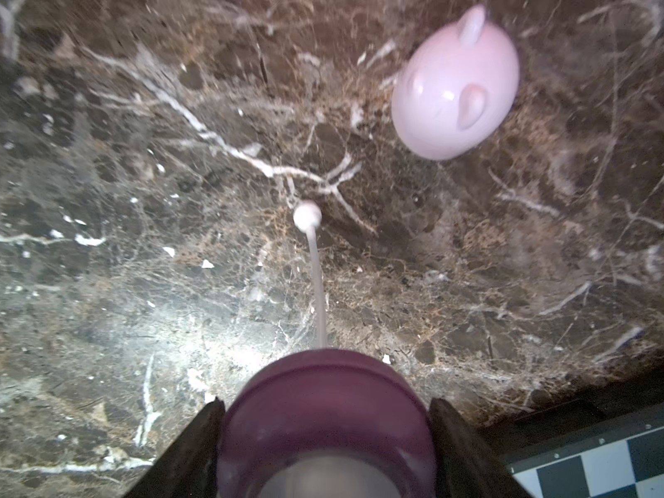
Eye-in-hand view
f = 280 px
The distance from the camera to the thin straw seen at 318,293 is 206 mm.
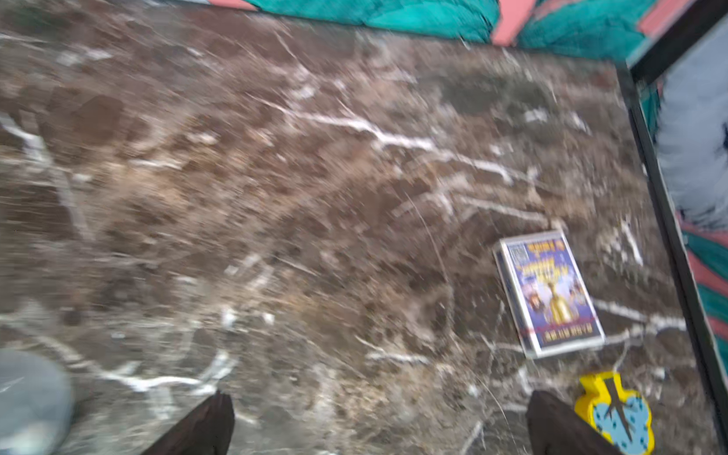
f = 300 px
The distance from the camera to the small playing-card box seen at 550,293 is 232 mm.
